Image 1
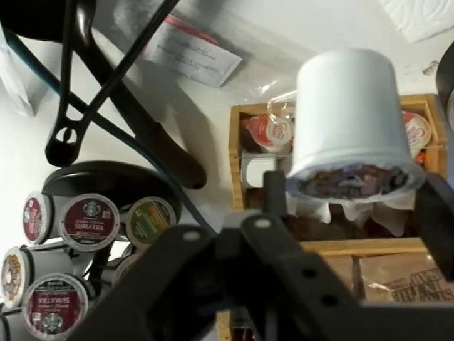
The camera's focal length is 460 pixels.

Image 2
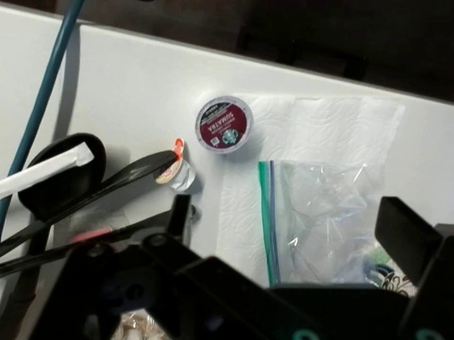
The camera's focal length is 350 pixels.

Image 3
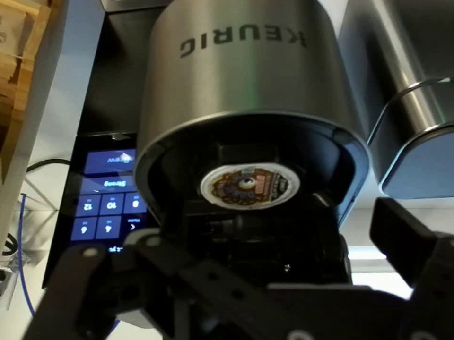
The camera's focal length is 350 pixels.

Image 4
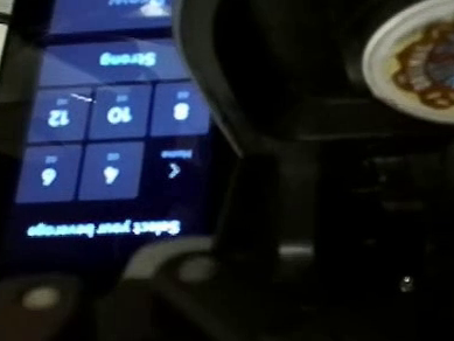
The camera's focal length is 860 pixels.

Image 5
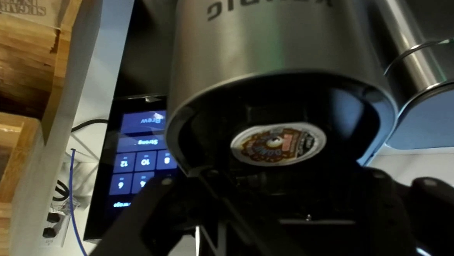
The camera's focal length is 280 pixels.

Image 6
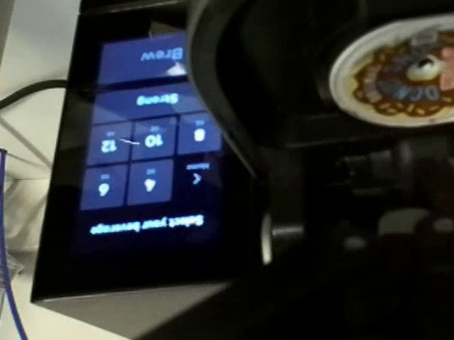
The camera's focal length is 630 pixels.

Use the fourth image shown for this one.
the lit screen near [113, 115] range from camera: 24.7 centimeters
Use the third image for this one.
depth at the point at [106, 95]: 30.4 centimeters
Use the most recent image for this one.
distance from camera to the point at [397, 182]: 19.4 centimeters
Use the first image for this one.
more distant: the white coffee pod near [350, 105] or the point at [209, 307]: the white coffee pod near [350, 105]
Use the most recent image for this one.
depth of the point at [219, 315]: 10.1 centimeters
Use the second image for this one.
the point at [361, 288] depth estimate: 9.9 centimeters
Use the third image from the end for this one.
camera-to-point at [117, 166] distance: 24.1 centimeters
